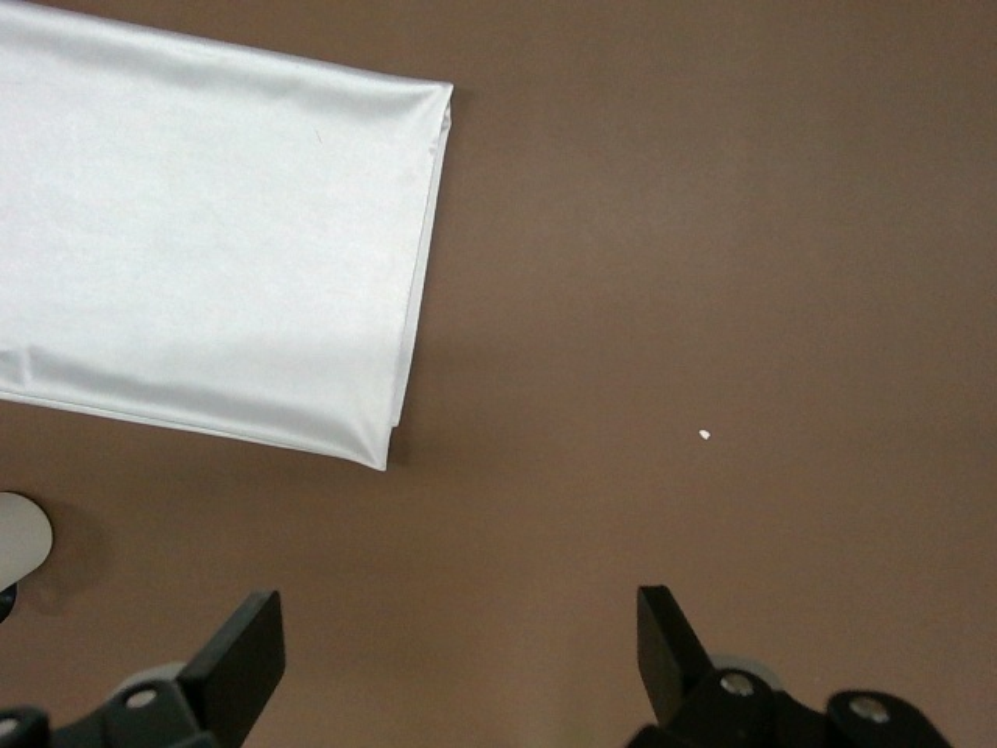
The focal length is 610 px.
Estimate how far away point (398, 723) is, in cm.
62.4
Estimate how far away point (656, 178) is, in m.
0.539
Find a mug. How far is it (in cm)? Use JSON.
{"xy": [19, 538], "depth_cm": 55.0}
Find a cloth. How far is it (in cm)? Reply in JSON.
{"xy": [203, 232], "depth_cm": 54.3}
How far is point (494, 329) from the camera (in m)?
0.561
